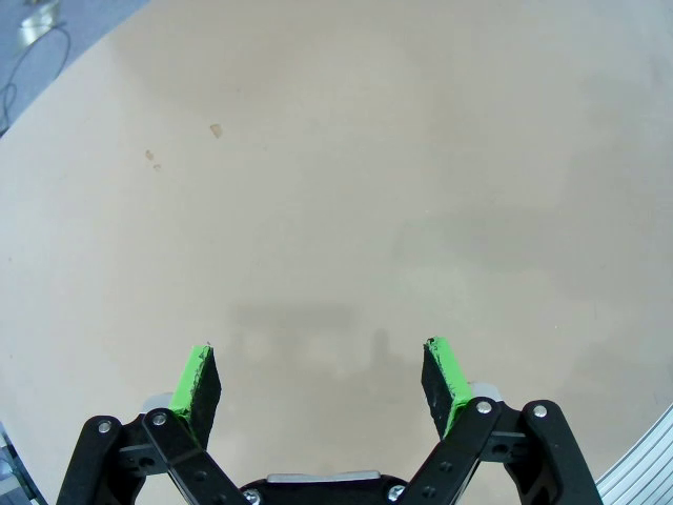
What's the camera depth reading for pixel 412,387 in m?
Pixel 412,387 has a depth from the camera of 0.242m.

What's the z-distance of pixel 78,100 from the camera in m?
Looking through the camera, pixel 78,100 is about 0.285m away.

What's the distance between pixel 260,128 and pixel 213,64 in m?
Measured in 3D, the distance from pixel 260,128 to pixel 213,64 is 0.078m.

